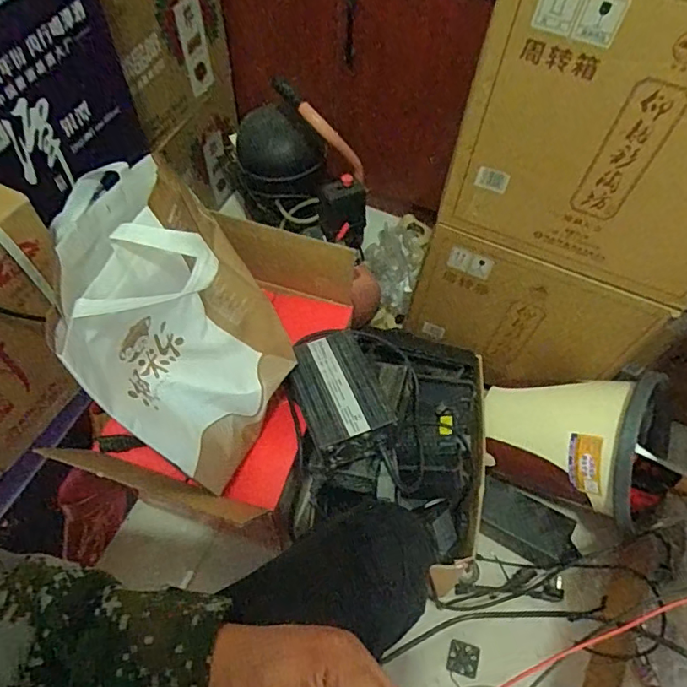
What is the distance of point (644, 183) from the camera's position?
0.667m

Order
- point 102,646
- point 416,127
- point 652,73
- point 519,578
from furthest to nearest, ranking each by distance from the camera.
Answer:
point 416,127 > point 519,578 > point 652,73 > point 102,646

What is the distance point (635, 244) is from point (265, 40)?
0.974 metres

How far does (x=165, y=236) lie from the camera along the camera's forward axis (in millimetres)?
566

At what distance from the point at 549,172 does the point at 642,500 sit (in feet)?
1.778

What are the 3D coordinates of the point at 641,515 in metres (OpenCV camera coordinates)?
(0.489, 0.283, 0.864)

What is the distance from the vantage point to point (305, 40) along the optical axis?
1.229 m

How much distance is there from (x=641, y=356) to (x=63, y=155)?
3.401 ft

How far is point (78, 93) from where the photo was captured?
79.3 centimetres

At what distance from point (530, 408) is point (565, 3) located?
1.917 feet

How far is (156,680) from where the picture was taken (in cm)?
31.5

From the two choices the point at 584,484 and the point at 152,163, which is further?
the point at 584,484

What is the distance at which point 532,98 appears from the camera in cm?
64.1

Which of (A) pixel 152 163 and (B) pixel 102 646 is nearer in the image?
(B) pixel 102 646

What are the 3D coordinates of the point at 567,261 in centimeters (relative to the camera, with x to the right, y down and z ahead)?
(32.6, -11.7, 79.7)

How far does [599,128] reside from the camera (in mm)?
634

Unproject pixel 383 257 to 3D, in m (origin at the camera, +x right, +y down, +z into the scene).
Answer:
(0.087, -0.181, 1.181)

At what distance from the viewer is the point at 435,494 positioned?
2.773ft

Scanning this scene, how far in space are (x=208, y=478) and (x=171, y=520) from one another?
1.172 ft

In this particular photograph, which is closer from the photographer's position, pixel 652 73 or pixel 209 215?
pixel 652 73

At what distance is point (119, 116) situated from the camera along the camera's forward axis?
0.864 metres

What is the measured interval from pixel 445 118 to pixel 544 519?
878mm

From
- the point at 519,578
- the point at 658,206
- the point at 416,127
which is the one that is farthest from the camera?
the point at 416,127
